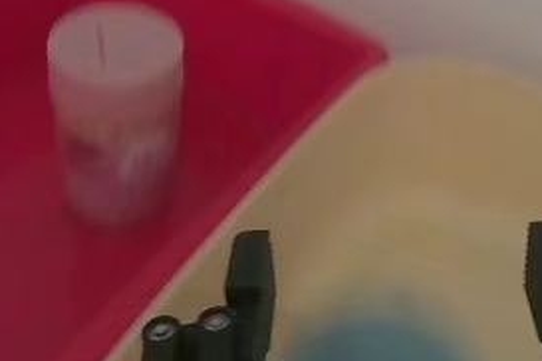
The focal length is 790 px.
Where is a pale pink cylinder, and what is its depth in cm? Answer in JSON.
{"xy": [114, 54], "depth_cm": 29.2}
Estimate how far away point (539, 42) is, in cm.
41.0
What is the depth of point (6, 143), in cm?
35.2
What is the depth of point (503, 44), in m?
0.419
